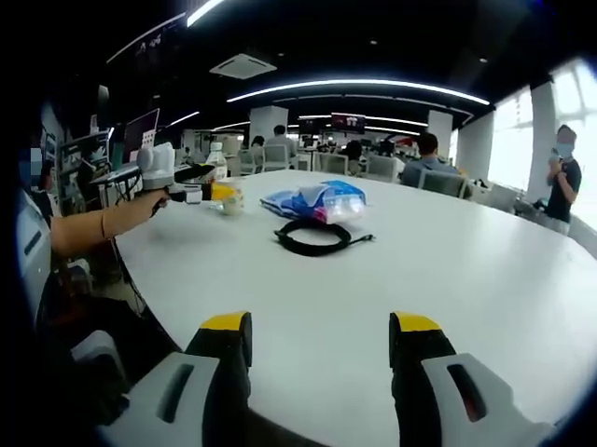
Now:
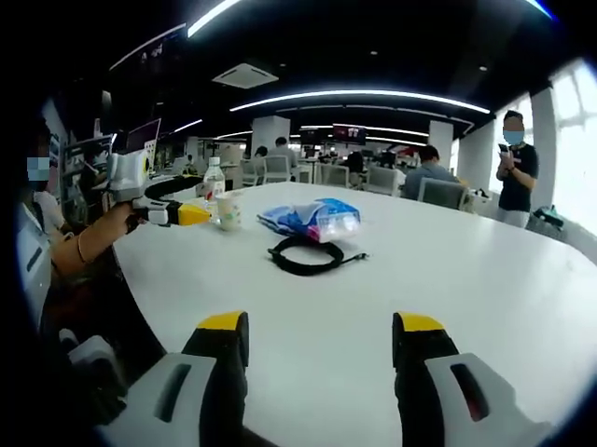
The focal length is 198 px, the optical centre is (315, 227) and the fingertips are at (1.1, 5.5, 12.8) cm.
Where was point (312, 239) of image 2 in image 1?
[319, 221]
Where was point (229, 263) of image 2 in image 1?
[234, 246]
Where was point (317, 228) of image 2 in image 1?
[324, 209]
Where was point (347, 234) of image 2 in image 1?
[353, 215]
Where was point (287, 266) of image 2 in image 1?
[294, 247]
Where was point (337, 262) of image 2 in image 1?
[345, 243]
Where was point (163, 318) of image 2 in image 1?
[168, 307]
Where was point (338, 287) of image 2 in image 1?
[344, 269]
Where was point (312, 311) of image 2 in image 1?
[321, 291]
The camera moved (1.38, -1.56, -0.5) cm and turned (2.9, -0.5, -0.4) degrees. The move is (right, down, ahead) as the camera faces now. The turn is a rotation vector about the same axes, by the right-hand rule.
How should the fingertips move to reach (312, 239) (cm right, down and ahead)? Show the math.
In image 1: (319, 221)
Lens distortion: small
With the camera's turn undone = (319, 221) rotated by (-2.9, 0.5, 0.4) degrees = (321, 231)
Parallax in x = 321 - 312 = 9 px, too small to triangulate
Estimated depth ≈ 38.4 cm
Right of the camera = (x - centre x) · depth / focal length = (312 - 315) · 38.4 / 198 = -0.6 cm
Down from the camera = (y - centre y) · depth / focal length = (239 - 227) · 38.4 / 198 = 2.3 cm
From the fingertips = (right, down, depth) - fingertips = (-0.6, 2.3, 38.4) - (1.1, 5.5, 12.8) = (-1.7, -3.2, 25.6) cm
Between the fingers? no
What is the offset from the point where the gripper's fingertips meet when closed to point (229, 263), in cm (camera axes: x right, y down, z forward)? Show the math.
In image 1: (234, 246)
Lens distortion: small
With the camera's turn undone = (234, 246) rotated by (-2.9, 0.5, 0.4) degrees = (235, 256)
Parallax in y = 256 - 263 = -7 px, too small to triangulate
Estimated depth ≈ 31.8 cm
Right of the camera ≈ -15.0 cm
Down from the camera ≈ 6.3 cm
From the fingertips = (right, down, depth) - fingertips = (-15.0, 6.3, 31.8) - (1.1, 5.5, 12.8) = (-16.1, 0.8, 19.0) cm
Between the fingers? no
